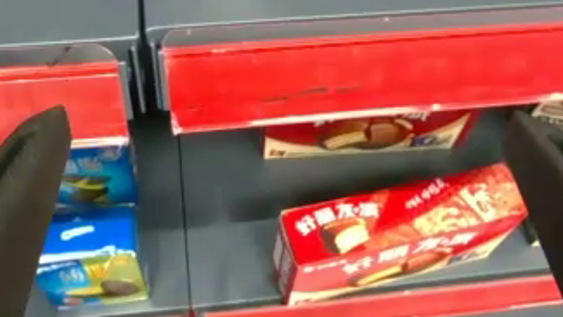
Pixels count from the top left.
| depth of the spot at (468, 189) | 51 centimetres |
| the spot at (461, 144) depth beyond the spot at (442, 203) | 14 centimetres |
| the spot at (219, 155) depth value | 61 centimetres |
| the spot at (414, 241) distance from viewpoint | 49 centimetres |
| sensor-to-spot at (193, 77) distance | 24 centimetres |
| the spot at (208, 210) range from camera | 58 centimetres |
